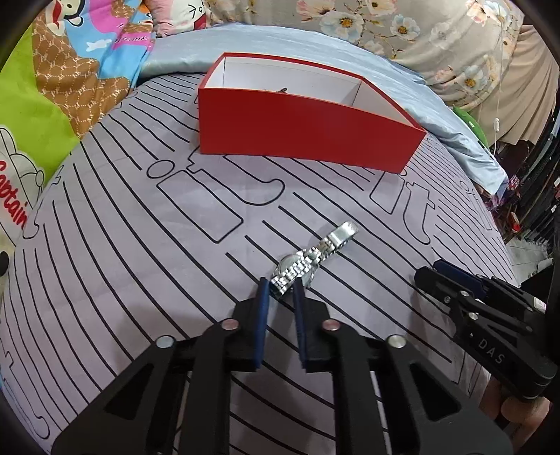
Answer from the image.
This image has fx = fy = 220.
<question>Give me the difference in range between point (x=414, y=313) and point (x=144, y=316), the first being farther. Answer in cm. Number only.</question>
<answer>3.3</answer>
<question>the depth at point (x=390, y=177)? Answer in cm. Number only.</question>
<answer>21.8</answer>
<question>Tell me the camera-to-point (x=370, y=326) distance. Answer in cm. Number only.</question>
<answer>12.5</answer>
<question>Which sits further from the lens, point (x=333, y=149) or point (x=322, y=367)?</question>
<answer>point (x=333, y=149)</answer>
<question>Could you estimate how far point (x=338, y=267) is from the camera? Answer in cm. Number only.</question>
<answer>14.7</answer>
